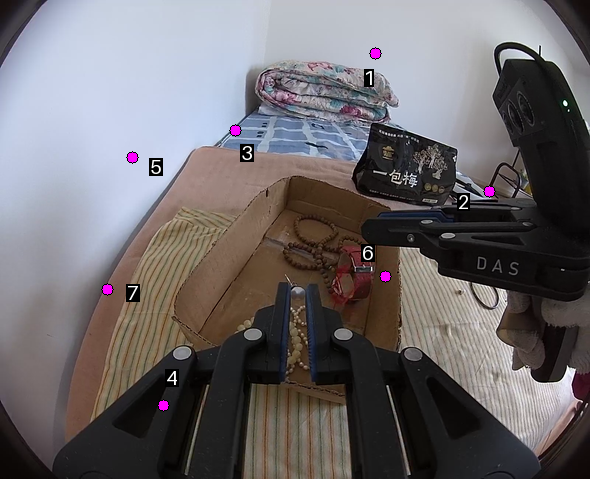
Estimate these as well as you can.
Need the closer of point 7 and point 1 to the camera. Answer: point 7
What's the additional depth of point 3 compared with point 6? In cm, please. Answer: 56.3 cm behind.
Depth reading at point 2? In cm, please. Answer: Somewhere near 157.8 cm.
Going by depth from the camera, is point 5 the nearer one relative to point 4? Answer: No
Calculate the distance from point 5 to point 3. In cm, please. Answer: Just about 60.2 cm.
